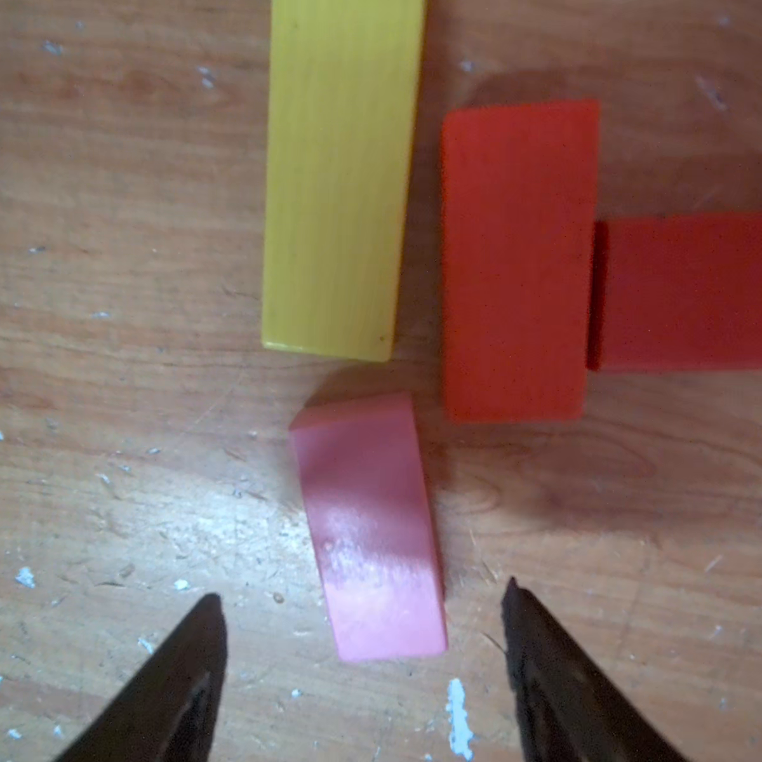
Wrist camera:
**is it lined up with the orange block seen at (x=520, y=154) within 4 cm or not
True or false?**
false

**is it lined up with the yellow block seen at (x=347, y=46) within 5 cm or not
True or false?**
false

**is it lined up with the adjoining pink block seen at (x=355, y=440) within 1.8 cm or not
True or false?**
false

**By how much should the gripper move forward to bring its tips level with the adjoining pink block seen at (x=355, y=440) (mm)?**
22 mm

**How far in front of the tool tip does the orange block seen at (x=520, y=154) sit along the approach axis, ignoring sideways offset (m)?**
0.03 m

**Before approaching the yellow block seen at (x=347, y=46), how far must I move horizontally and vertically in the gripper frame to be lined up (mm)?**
left 5 mm and up 104 mm

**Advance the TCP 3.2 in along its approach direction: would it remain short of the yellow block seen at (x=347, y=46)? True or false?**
false

